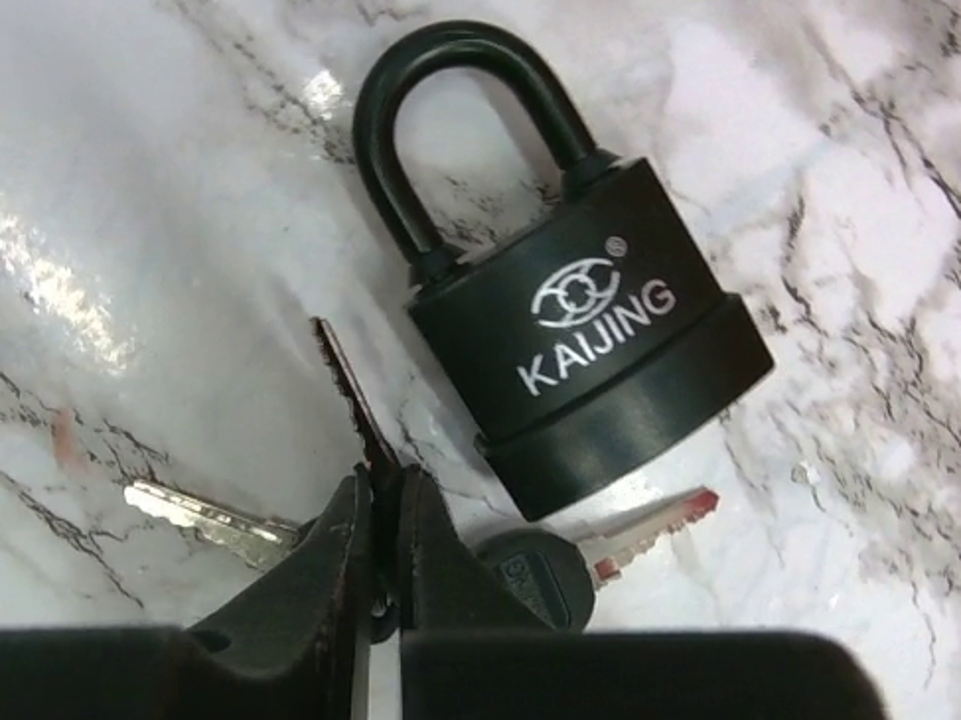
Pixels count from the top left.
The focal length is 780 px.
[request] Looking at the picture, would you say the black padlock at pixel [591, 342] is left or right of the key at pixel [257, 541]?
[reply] right
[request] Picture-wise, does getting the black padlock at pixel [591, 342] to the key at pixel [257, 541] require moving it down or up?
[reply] down
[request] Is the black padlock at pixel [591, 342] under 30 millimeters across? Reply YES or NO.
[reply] NO
